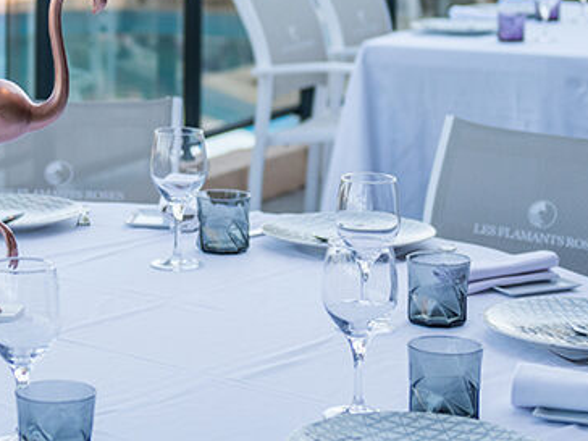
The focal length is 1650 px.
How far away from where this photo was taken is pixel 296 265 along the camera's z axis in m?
2.61

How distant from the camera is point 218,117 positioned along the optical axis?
6.80 m

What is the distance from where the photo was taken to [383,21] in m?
6.26

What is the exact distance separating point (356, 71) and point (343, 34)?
846 mm

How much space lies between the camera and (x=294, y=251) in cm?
271

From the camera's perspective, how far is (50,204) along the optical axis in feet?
9.60

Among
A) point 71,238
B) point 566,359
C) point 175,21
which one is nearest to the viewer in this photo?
point 566,359

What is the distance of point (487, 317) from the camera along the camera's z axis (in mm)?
2252

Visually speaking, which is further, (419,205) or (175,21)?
(175,21)

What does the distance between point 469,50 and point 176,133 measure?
260cm

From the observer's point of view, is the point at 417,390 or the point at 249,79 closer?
the point at 417,390

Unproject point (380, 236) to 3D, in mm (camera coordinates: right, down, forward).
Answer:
(112, 21, 2195)

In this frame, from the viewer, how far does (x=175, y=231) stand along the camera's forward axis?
8.57ft

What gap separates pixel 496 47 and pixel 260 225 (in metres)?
2.41

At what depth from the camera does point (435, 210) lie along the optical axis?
3241 mm

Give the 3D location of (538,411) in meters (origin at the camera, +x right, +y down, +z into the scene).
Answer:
(0.27, 0.21, 1.89)

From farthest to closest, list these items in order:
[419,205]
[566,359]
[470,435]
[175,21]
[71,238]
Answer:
[175,21]
[419,205]
[71,238]
[566,359]
[470,435]

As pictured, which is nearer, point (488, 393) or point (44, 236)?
point (488, 393)

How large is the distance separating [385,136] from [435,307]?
2950 millimetres

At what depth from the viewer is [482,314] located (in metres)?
2.34

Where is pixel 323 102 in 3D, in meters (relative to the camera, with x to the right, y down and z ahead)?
(0.11, -0.45, 6.38)

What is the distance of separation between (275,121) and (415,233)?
428 centimetres

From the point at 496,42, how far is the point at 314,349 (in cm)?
322
